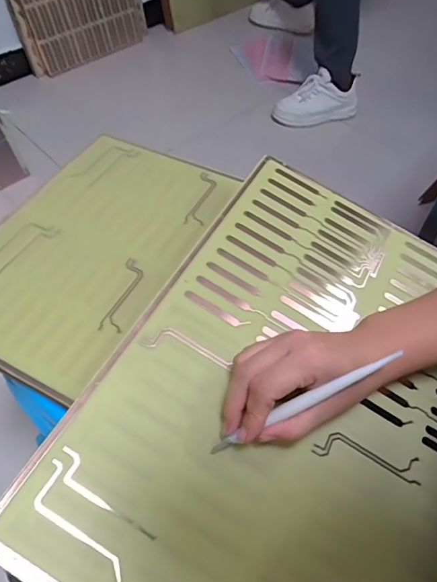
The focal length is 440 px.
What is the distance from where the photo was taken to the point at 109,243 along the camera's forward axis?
1.554 ft

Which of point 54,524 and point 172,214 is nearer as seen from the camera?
point 54,524

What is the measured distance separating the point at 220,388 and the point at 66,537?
5.73 inches

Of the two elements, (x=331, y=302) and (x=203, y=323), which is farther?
(x=331, y=302)

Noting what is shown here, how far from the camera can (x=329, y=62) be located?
4.346 ft

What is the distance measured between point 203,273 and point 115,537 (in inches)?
8.46

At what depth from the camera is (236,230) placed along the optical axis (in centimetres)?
42.4

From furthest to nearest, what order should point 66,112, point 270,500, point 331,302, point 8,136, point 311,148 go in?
1. point 311,148
2. point 66,112
3. point 8,136
4. point 331,302
5. point 270,500

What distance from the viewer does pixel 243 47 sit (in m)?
1.596

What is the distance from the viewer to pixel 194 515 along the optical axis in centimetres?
30.0

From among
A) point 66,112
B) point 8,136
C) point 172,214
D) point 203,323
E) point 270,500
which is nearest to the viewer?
point 270,500

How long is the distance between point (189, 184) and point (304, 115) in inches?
39.12

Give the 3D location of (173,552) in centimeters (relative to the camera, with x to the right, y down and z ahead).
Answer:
(-3.0, 17.3, 28.5)

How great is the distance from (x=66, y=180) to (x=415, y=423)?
18.01 inches

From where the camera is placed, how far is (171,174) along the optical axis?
53.8 cm

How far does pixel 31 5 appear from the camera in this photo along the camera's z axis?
1.380 metres

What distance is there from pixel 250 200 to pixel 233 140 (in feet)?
4.448

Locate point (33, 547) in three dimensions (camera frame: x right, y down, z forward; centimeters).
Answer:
(-11.5, 16.0, 26.8)

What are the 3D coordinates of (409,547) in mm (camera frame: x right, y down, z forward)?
(141, 189, 321)

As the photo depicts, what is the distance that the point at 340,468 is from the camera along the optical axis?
0.337 m

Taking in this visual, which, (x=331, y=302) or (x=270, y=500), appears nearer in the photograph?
(x=270, y=500)

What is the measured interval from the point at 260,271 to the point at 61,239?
8.83 inches

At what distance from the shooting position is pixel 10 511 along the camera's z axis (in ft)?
0.901
